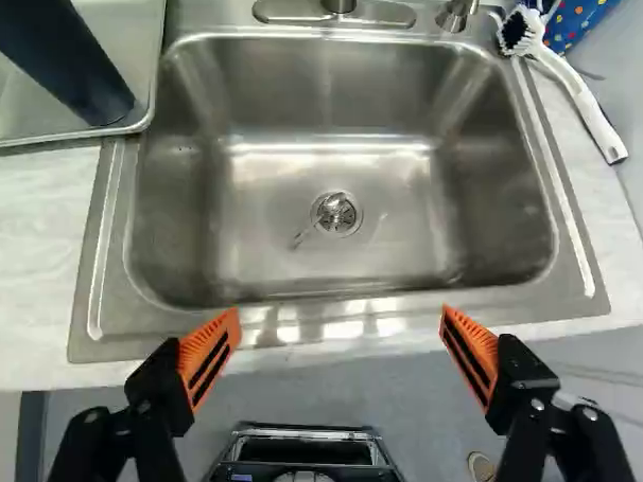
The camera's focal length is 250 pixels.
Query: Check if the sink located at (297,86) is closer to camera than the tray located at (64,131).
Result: no
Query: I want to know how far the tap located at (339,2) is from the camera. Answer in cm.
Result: 39.3 cm
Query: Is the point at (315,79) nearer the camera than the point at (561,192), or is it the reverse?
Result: the point at (561,192)
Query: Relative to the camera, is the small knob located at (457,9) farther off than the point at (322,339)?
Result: yes
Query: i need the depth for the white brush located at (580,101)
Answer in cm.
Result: 38.0 cm
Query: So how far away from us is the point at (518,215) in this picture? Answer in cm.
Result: 37.8 cm
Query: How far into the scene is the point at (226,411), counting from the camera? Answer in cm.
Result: 99.7 cm
